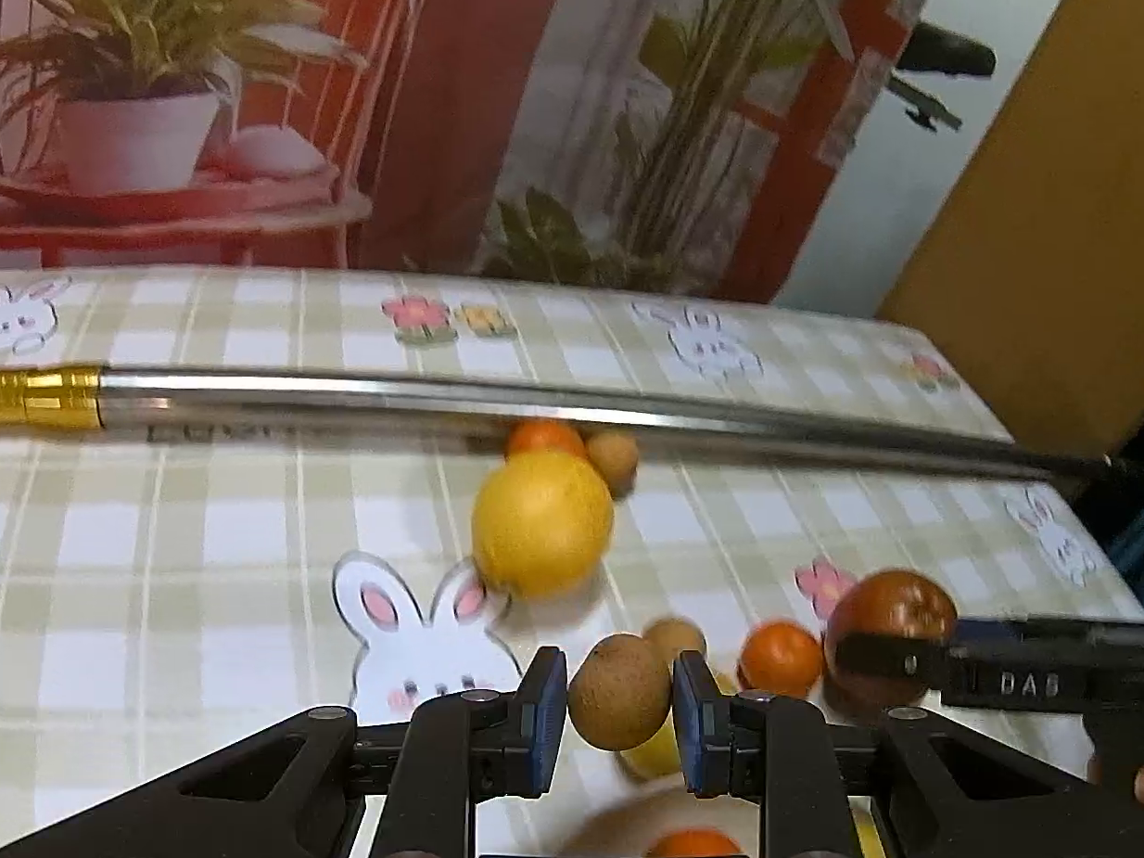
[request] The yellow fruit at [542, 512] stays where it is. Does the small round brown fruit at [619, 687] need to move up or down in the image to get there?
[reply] up
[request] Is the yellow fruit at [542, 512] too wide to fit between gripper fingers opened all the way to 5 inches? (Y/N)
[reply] N
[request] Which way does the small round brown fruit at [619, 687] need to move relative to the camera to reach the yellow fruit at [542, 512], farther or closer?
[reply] farther
